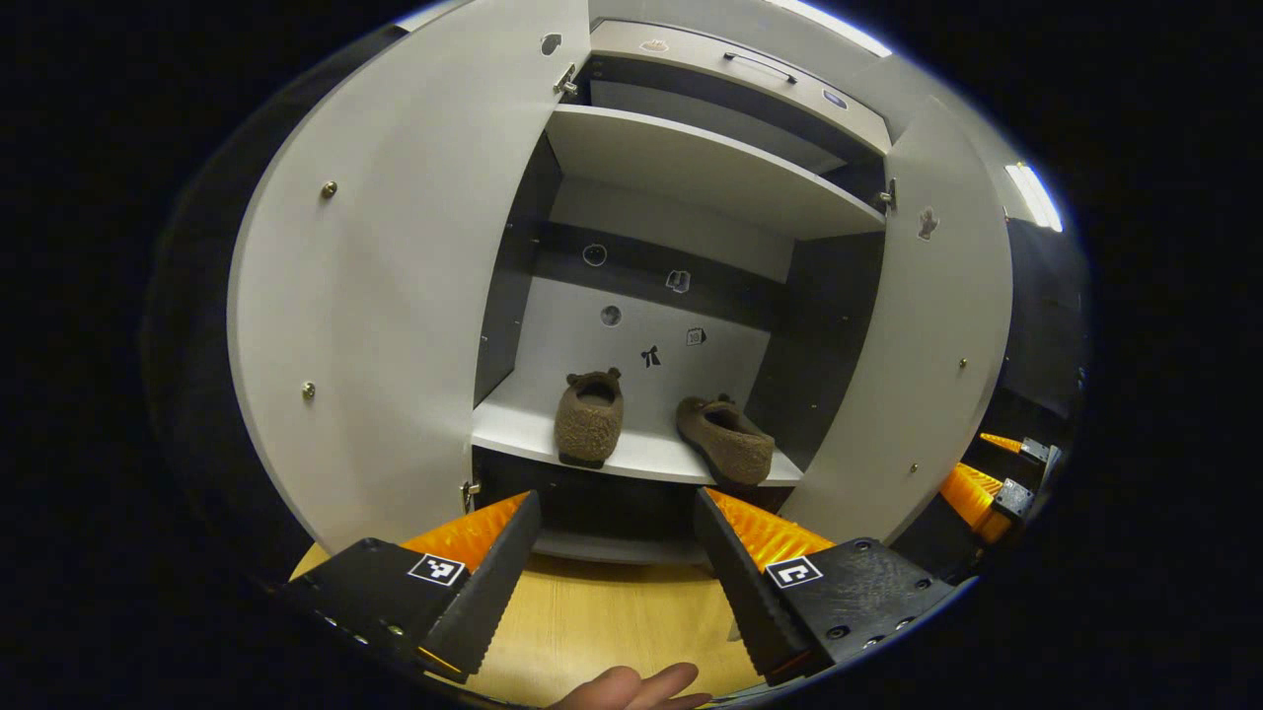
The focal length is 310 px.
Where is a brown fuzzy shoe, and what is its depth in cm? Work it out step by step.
Position in the image: (585, 430)
Endpoints: (556, 418), (622, 418)
Apparent span = 622 − 556 = 66 px
True span ≈ 7.6 cm
Depth = focal length × true span ÷ apparent span = 310 × 7.6 ÷ 66 = 35.7 cm
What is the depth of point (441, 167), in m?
0.130
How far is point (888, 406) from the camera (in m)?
0.289
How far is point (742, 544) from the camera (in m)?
0.094
